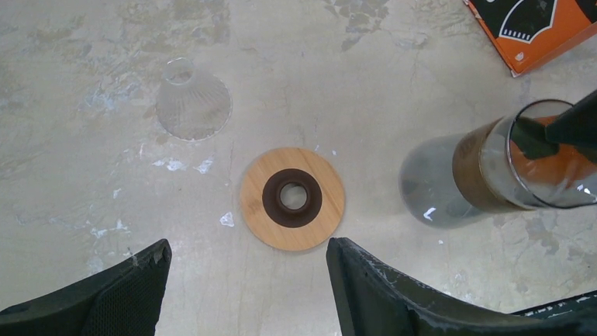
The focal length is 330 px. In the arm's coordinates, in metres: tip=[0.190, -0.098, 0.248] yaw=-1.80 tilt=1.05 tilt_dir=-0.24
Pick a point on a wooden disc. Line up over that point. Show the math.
Wooden disc: at (291, 229)
Spot straight below the gripper: (259, 257)
Gap right in the picture ~ 0.036 m
Gap up in the picture ~ 0.031 m
Picture right, in the arm's axes = (cos(yaw), sin(yaw)) = (cos(-1.80), sin(-1.80)) = (-0.227, -0.974)
Picture up, in the arm's axes = (-sin(yaw), cos(yaw)) = (0.974, -0.227)
Move = gap right * picture right + gap up * picture up = 0.036 * (-0.227, -0.974) + 0.031 * (0.974, -0.227) = (0.022, -0.042) m
Target = tip + move = (0.190, -0.098) + (0.022, -0.042) = (0.212, -0.140) m
Length of the move = sqrt(0.022**2 + (-0.042)**2) = 0.047 m
Lined up before moving (within 0.02 m)? 0.047 >= 0.02, so no
